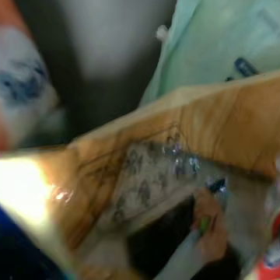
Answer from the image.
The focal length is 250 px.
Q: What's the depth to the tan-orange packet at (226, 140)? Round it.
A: 0.08 metres
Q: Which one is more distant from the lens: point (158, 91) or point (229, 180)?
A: point (158, 91)
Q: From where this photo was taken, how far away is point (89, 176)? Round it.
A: 0.07 metres
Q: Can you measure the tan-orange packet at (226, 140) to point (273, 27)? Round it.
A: 0.05 metres
